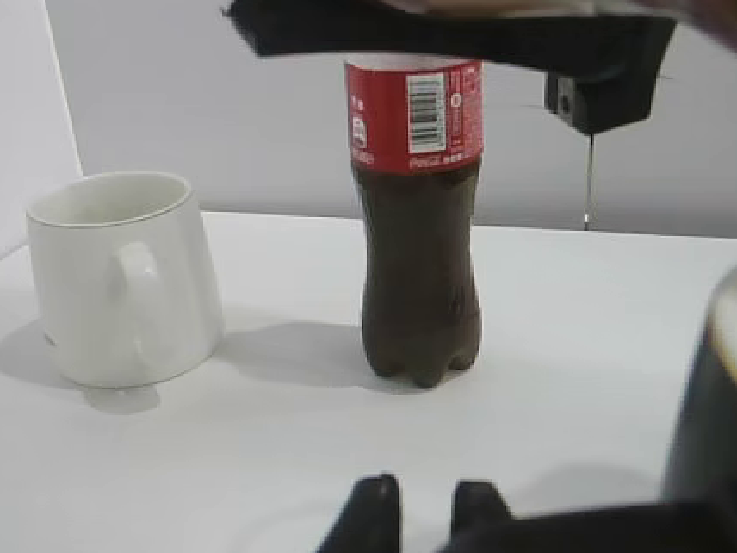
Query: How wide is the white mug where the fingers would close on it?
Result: about 8.6 centimeters
